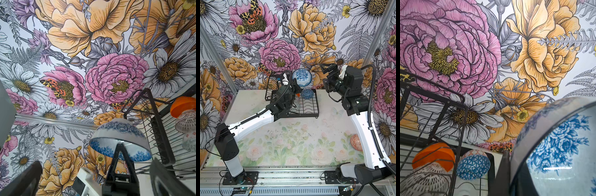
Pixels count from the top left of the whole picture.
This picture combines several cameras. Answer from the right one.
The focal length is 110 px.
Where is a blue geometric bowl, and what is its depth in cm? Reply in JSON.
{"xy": [473, 167], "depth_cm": 40.2}
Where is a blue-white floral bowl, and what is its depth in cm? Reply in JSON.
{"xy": [581, 144], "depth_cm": 12.0}
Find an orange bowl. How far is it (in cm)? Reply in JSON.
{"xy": [433, 156], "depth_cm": 31.9}
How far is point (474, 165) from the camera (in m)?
0.400
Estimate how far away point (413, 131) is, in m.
0.445
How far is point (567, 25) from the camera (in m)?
0.379
